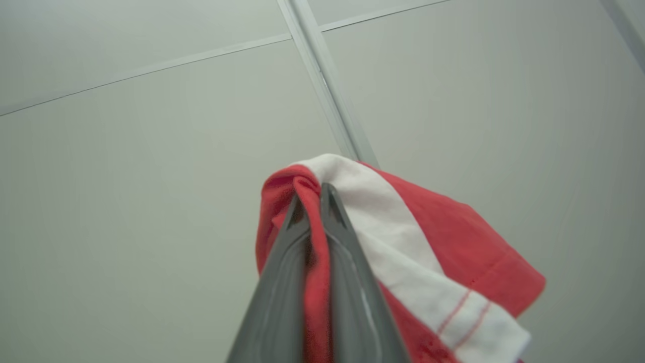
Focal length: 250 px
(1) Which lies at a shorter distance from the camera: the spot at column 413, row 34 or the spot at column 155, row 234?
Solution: The closer one is the spot at column 155, row 234.
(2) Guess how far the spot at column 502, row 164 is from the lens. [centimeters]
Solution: Around 57.4 cm.
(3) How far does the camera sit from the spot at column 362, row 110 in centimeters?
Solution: The depth is 54.2 cm.
